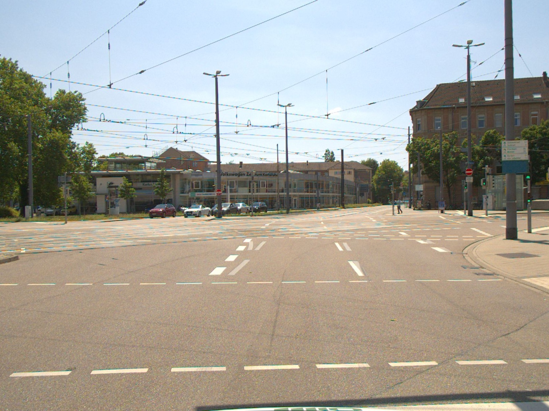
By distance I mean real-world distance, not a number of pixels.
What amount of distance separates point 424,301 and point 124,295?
5043 millimetres

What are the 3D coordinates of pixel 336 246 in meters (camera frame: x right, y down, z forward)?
(2.16, 1.38, 19.28)

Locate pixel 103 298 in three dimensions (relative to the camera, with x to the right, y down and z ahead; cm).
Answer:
(-283, 147, 928)

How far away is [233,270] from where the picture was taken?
13025 mm

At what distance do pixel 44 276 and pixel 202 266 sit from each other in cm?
366

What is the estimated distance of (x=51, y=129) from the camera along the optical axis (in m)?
79.5

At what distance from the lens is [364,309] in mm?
8162

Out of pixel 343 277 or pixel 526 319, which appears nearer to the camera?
pixel 526 319

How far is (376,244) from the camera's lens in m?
20.2

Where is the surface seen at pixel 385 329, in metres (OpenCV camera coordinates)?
(1.38, 1.47, 6.86)

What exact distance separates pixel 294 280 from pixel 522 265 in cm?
613

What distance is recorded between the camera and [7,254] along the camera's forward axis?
1690 centimetres

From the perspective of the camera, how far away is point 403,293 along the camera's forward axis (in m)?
9.70

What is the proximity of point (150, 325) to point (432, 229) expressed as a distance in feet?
75.5

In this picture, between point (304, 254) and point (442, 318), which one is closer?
point (442, 318)

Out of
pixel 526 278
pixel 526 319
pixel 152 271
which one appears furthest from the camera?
pixel 152 271

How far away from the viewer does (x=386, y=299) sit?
9.15 meters

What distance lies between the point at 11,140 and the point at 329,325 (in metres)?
65.4

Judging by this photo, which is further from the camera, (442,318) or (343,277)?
(343,277)

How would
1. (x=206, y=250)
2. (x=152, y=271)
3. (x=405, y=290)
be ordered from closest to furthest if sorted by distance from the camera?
(x=405, y=290) → (x=152, y=271) → (x=206, y=250)

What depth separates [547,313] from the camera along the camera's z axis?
799 centimetres

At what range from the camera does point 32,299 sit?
9148 millimetres

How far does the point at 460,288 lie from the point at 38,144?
66501mm
